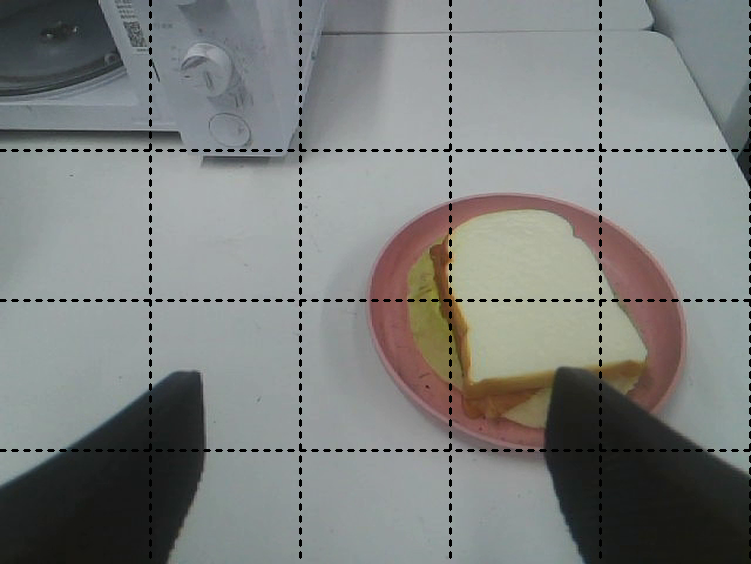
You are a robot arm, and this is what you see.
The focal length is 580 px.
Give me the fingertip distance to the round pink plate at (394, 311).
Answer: roughly 30 cm
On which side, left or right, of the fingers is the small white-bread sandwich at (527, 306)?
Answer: right
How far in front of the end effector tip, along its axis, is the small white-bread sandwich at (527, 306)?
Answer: roughly 23 cm
